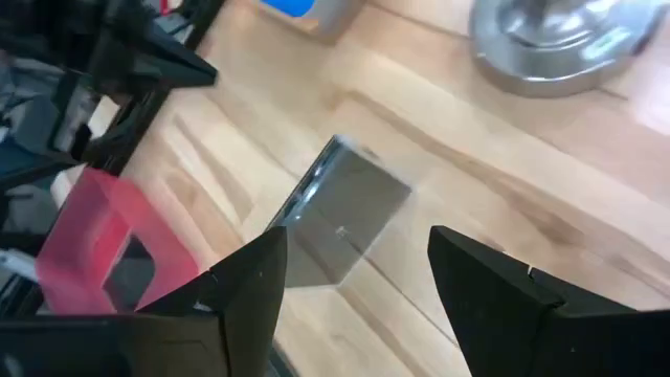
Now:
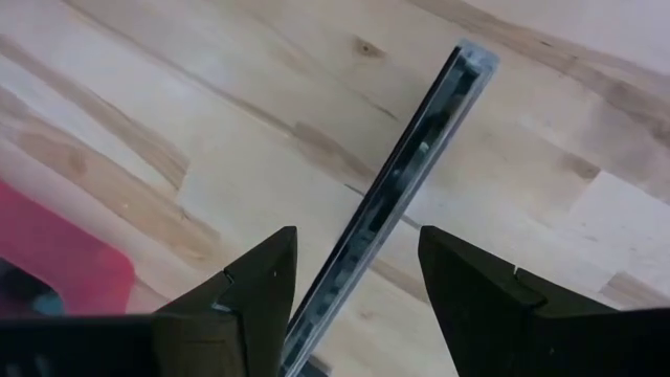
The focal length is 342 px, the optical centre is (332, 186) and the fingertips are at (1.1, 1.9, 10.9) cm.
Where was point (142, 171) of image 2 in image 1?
[226, 208]
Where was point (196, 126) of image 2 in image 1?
[264, 185]
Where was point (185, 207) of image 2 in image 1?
[243, 236]
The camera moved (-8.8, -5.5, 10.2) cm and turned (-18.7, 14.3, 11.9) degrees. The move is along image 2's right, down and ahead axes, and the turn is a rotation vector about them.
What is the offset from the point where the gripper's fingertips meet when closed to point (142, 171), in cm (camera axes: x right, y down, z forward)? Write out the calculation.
In image 1: (226, 208)
Lens distortion: small
Without the rotation = (226, 208) rotated by (18.7, -14.3, -11.9) degrees = (114, 125)
Disparity in y = 125 − 171 = -46 px
Pixels from centre = 125 − 186 = -61 px
Depth = (focal length × move down − pixels from centre × move ahead) / disparity = (342 × (-5.5) − (-61) × 10.2) / (-46) = (-1881 − (-622.2)) / (-46) = -1258.8 / (-46) = 27.4 cm
Right of the camera ≈ -15.4 cm
Down from the camera ≈ -1.2 cm
From the fingertips = (right, down, depth) − fingertips = (-15.4, -1.2, 27.4) − (1.1, 1.9, 10.9) = (-16.5, -3.1, 16.5) cm
Between the fingers? no
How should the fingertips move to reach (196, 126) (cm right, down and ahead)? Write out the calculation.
In image 1: (264, 185)
Lens distortion: small
Without the rotation = (264, 185) rotated by (18.7, -14.3, -11.9) degrees = (151, 90)
Disparity in x = 151 − 196 = -45 px
Pixels from centre = 151 − 332 = -181 px
Depth = (focal length × move right − pixels from centre × move ahead) / disparity = (342 × (-8.8) − (-181) × 10.2) / (-45) = (-3009.6 − (-1846.2)) / (-45) = -1163.4 / (-45) = 25.9 cm
Right of the camera ≈ -10.4 cm
Down from the camera ≈ -4.6 cm
From the fingertips = (right, down, depth) − fingertips = (-10.4, -4.6, 25.9) − (1.1, 1.9, 10.9) = (-11.5, -6.5, 15.0) cm
Between the fingers? no
